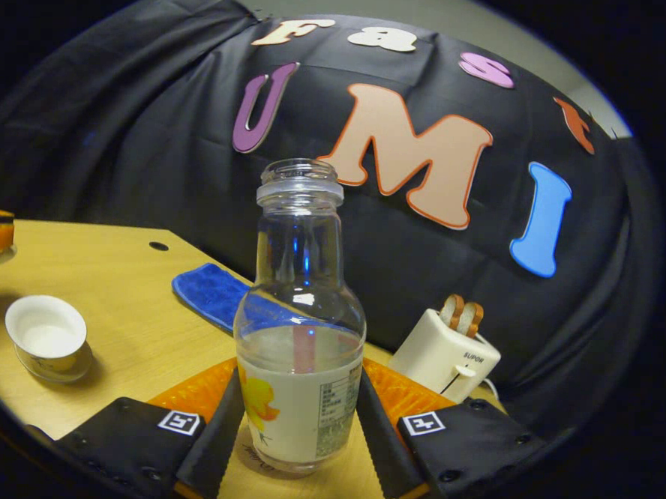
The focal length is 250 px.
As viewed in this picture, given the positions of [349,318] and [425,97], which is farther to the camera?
[425,97]

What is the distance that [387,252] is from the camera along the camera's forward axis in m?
0.507

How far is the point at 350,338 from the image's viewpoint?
10.0 cm

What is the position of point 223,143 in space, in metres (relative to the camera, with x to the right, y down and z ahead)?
(-0.314, -0.363, 0.588)

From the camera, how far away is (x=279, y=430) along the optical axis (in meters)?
0.083

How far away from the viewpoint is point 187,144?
0.612m

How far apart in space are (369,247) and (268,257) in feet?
1.381

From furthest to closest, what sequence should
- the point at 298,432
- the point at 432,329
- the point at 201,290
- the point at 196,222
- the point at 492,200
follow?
the point at 196,222 > the point at 492,200 > the point at 201,290 > the point at 432,329 > the point at 298,432

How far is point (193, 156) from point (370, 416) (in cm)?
81.8

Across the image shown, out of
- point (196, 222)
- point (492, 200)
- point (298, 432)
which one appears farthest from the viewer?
point (196, 222)

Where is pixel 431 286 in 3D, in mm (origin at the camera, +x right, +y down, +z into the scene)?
(218, 89, 487)

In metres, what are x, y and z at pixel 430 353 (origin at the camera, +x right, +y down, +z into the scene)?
(0.140, 0.161, 0.285)

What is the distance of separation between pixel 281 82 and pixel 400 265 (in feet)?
1.832

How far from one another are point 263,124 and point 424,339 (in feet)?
2.018

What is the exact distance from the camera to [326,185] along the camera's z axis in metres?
0.113

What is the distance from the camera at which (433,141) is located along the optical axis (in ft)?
1.552

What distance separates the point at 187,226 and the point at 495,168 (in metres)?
0.894

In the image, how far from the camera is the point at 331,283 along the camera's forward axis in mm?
110

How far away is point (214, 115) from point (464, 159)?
2.424 ft

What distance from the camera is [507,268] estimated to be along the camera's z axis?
0.439m

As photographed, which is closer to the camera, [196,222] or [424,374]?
[424,374]

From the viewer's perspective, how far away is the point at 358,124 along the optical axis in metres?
0.500

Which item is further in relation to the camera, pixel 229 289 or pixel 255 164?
pixel 255 164
